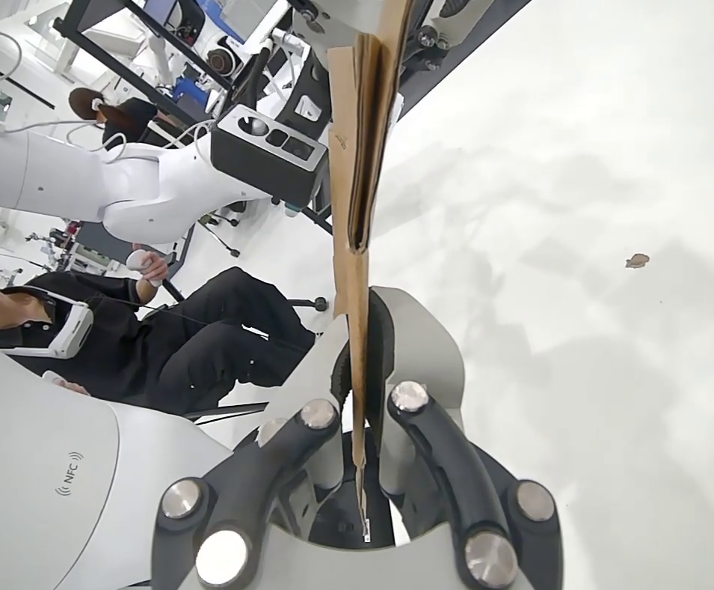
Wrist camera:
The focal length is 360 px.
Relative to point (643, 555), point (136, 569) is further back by fifteen centimetres.
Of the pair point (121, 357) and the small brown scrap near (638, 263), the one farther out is point (121, 357).
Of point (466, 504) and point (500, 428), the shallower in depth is point (466, 504).
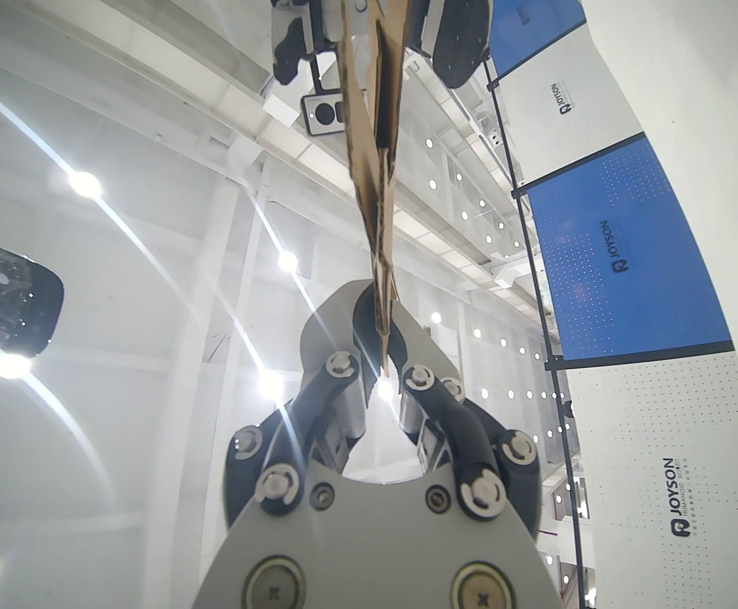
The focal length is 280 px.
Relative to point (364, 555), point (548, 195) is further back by two hundred thirteen centimetres.
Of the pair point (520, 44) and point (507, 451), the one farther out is point (520, 44).
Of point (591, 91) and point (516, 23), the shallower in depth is point (591, 91).
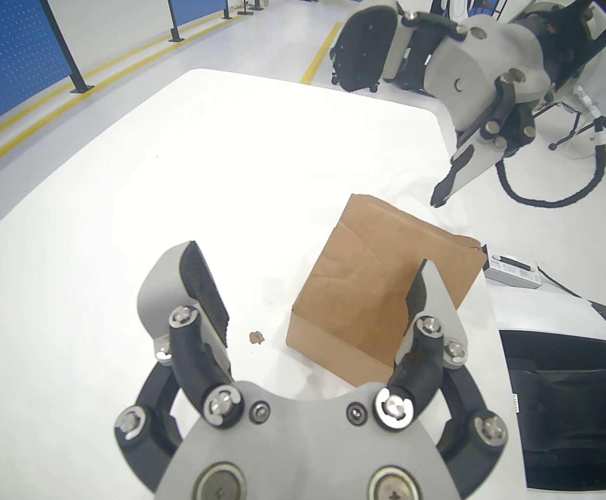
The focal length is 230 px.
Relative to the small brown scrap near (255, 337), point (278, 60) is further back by two hundred twenty-three centimetres.
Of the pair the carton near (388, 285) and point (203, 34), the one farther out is point (203, 34).
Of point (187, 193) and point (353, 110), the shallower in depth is point (187, 193).
